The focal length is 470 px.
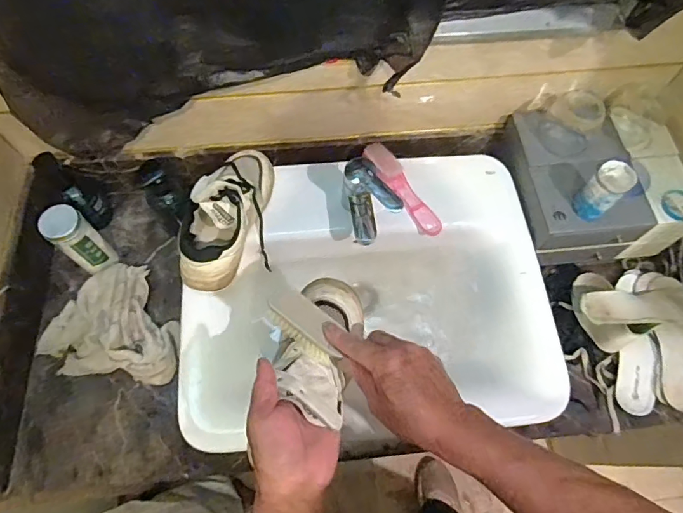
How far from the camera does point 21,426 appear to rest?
0.722 metres

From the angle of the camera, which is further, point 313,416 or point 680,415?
point 680,415

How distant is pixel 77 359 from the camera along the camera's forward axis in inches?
29.17

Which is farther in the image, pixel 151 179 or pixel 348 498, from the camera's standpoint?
pixel 348 498

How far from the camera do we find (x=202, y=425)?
2.115 feet

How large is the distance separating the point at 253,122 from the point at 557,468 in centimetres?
67.9

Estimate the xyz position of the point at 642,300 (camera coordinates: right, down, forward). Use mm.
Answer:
(485, 71, 754)

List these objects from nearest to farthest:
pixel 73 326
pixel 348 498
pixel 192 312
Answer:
pixel 192 312, pixel 73 326, pixel 348 498

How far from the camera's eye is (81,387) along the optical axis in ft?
2.448

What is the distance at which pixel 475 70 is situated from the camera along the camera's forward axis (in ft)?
2.443

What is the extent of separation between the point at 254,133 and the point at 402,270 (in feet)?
1.184

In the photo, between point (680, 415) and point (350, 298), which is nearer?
point (350, 298)

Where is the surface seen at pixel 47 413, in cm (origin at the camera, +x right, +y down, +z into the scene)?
(-46.2, 24.7, 73.5)

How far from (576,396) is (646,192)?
34.2 cm

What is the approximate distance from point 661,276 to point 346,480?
96.8 cm

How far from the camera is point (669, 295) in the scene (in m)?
0.760

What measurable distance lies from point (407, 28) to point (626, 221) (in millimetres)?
467

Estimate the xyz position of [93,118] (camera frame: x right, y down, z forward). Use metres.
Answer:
(-0.361, -0.201, 0.681)

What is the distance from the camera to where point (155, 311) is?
802 mm

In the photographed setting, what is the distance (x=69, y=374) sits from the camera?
29.85 inches

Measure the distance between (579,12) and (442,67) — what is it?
0.202m

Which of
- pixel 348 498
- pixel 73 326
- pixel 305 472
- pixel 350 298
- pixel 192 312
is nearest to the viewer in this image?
pixel 305 472

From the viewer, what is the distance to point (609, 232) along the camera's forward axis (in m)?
0.740
